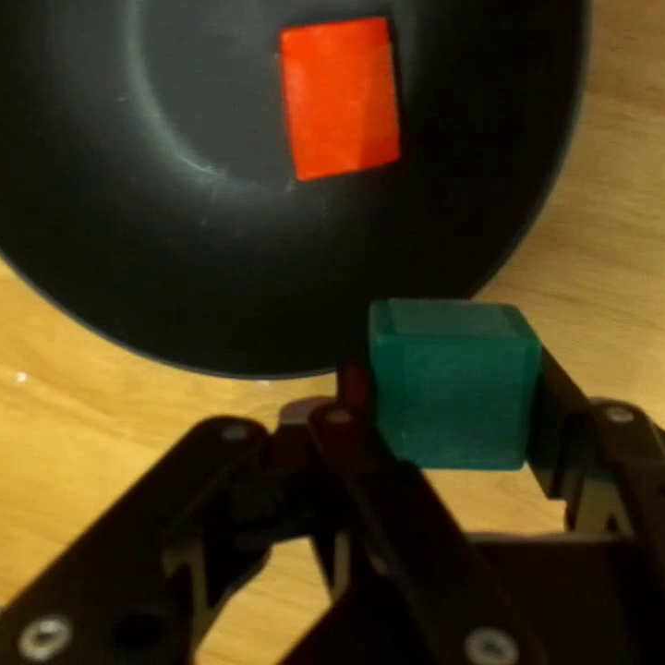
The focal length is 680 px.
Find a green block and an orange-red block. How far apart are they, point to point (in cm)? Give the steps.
Green block: pixel (455, 397), depth ≈ 14.2 cm
Orange-red block: pixel (342, 99), depth ≈ 22.7 cm
Offset across the image ≈ 9.5 cm
Depth offset = 22.7 − 14.2 = 8.5 cm
Distance = √(offset across the image² + depth offset²) = √(9.5² + 8.5²) = 12.7 cm
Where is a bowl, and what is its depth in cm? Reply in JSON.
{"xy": [81, 249], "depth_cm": 22.4}
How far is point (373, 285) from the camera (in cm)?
22.8
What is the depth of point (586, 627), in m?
0.080
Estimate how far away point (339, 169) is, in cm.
23.8
